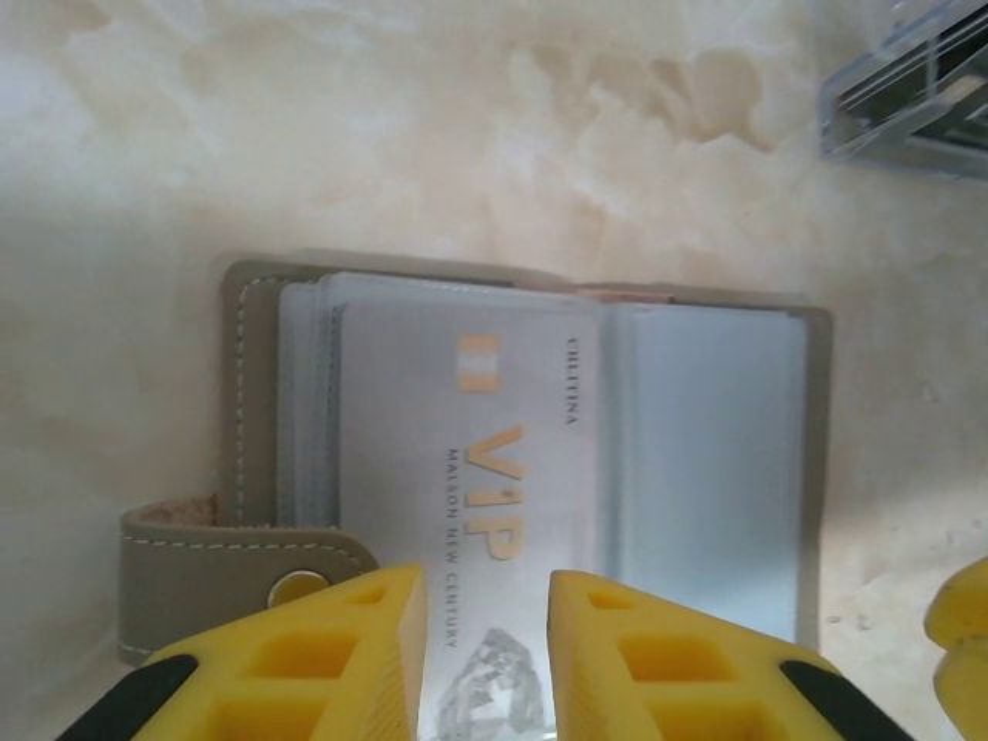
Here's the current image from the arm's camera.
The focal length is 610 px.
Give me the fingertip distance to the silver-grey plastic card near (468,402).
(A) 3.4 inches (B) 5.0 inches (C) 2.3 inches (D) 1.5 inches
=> (D) 1.5 inches
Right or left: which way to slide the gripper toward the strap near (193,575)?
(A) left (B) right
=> (A) left
